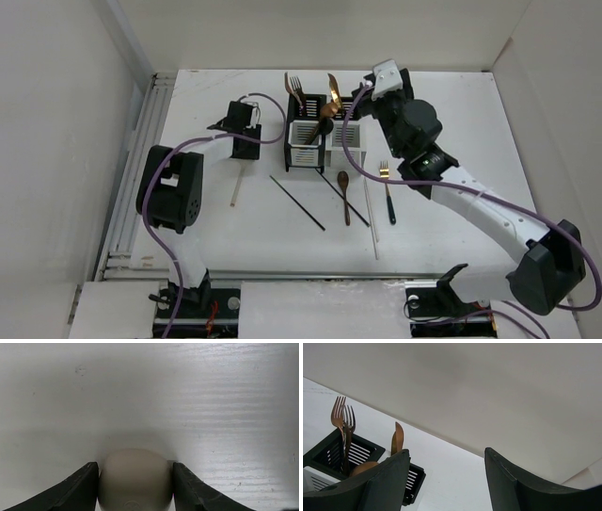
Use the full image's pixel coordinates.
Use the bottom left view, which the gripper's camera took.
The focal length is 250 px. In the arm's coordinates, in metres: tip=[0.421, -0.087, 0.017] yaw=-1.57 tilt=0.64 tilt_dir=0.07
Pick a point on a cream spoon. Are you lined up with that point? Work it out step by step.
Cream spoon: pixel (133, 492)
Going straight down, the gripper lands at: (134, 468)
Offset right in the image: about 0.001 m
Offset up in the image: about -0.005 m
Image right, in the arm's axes = (cos(yaw), sin(yaw)) = (cos(-1.57), sin(-1.57)) = (0.001, -1.000)
Image up, in the arm's axes = (-sin(yaw), cos(yaw)) = (1.000, 0.001)
Move = offset right * image right + offset up * image up = 0.001 * (0.001, -1.000) + (-0.005) * (1.000, 0.001) = (-0.005, -0.001) m
New position = tip + move = (0.421, -0.087) + (-0.005, -0.001) = (0.416, -0.088) m
Distance to move = sqrt((-0.005)^2 + (-0.001)^2) = 0.005 m
Lined up (within 0.02 m)? 0.005 < 0.02, so yes
